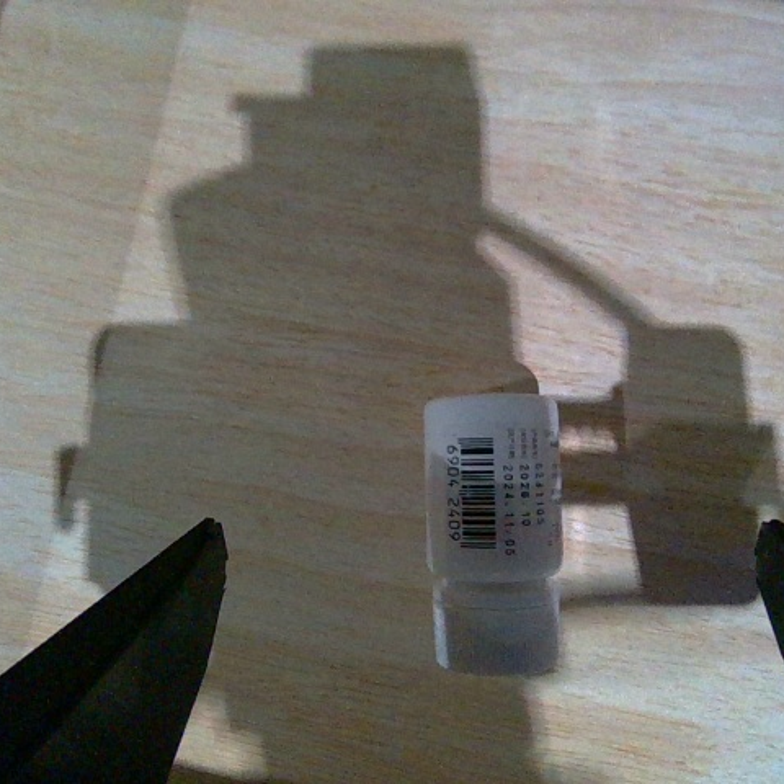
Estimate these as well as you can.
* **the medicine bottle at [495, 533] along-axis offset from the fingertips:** 2.3cm.
